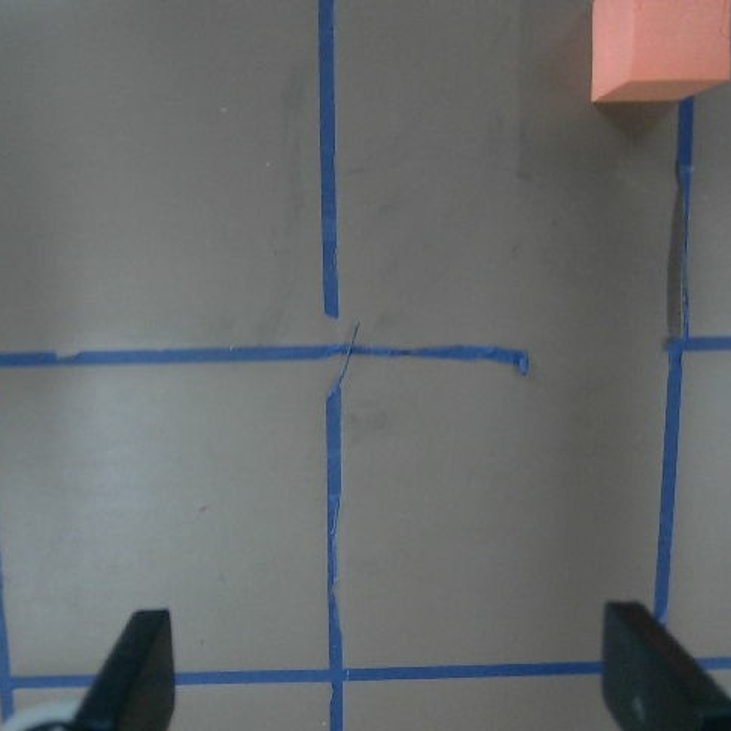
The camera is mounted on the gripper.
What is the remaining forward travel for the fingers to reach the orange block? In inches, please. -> Approx. 10.6in
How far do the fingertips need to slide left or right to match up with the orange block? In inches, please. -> Right 6.8in
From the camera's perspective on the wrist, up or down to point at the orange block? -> Up
